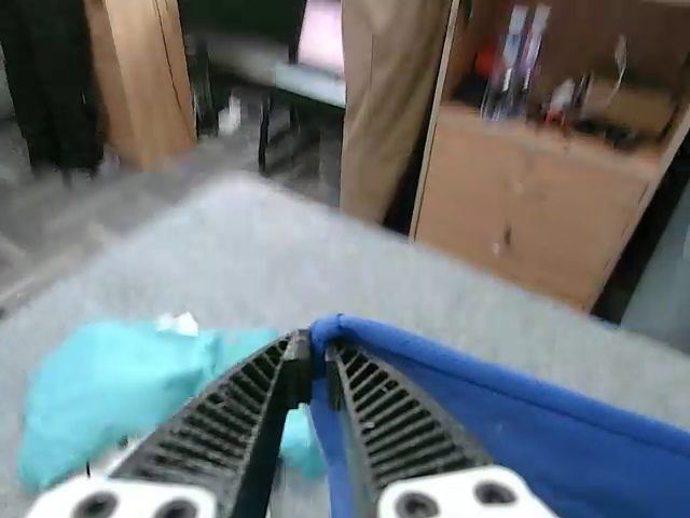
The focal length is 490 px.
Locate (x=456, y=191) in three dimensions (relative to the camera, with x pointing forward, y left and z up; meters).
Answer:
(1.265, -0.315, 0.159)

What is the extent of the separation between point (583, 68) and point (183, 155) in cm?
166.1

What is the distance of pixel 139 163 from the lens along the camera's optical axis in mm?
2036

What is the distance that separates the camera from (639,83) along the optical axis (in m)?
1.110

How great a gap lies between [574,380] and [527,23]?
35.44 inches

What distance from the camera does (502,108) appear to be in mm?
1185

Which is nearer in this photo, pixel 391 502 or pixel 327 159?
pixel 391 502

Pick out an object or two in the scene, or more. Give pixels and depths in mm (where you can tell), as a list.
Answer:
- teal shirt (109,382): 433 mm
- blue shirt (507,414)

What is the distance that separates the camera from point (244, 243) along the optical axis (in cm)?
64.1

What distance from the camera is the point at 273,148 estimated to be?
2.302 meters

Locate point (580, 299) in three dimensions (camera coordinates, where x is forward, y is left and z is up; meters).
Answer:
(1.249, -0.624, -0.117)

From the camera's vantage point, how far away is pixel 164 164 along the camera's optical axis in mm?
2149

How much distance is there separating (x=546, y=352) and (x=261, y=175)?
5.778 feet

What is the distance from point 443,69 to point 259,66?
1197mm

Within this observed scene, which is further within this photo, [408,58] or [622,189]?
[408,58]

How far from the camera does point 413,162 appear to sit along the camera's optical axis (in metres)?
1.461

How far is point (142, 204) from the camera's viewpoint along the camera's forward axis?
1.947 metres

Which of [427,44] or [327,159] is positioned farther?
[327,159]
